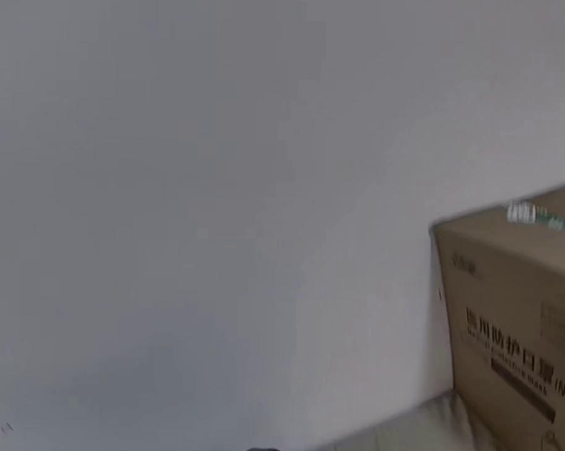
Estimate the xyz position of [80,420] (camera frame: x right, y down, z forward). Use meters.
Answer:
(-0.519, 0.470, 0.695)

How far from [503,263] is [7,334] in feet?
3.52

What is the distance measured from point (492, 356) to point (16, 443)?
126.8cm

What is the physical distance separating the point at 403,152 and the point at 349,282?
31.0cm

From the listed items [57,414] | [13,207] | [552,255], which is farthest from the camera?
[57,414]

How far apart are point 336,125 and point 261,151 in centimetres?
16.1

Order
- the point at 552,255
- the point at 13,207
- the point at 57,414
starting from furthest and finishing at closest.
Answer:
the point at 57,414 > the point at 13,207 > the point at 552,255

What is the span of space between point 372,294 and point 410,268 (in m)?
0.11

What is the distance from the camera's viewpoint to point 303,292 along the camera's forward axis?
0.75m

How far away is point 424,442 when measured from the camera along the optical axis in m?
0.70

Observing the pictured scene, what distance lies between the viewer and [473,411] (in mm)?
744

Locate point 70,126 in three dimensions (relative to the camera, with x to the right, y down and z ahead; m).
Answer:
(-0.415, -0.224, 0.622)

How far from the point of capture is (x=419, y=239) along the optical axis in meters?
0.77

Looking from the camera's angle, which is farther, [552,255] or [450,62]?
[450,62]

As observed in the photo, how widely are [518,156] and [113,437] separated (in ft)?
4.19

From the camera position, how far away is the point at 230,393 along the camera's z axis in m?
0.75

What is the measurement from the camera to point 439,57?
2.357 feet

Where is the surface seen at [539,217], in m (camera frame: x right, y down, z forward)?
(0.549, -0.053, 0.641)

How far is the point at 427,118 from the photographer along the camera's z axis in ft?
2.41

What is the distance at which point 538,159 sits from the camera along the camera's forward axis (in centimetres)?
79.8

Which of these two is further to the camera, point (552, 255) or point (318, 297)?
point (318, 297)

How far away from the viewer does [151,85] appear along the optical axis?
2.101ft
